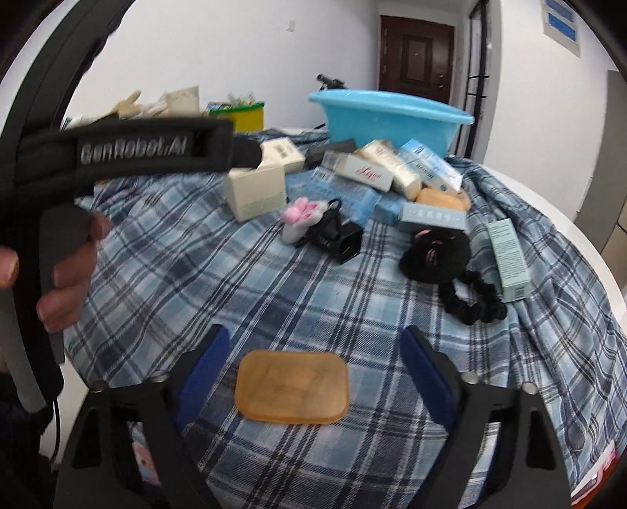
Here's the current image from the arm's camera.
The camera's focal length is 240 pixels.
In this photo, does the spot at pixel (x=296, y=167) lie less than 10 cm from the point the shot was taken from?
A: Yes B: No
B
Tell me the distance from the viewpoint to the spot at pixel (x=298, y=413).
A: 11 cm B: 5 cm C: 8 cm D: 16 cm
A
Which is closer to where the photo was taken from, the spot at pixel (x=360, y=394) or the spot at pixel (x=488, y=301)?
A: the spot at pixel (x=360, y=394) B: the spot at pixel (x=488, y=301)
A
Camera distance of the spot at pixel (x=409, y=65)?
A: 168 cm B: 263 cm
B
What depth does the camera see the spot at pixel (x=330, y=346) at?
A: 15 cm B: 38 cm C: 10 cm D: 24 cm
A
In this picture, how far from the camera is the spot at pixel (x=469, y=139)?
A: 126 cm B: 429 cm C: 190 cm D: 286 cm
C
